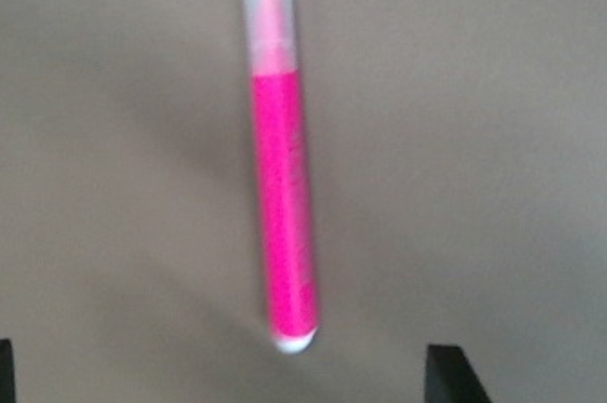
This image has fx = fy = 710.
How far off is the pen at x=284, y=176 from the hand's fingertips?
Approximately 0.079 metres
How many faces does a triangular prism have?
A triangular prism has five faces.
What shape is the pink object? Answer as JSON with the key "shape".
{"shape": "long thin cylinder"}
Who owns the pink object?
Can't tell from the photo.
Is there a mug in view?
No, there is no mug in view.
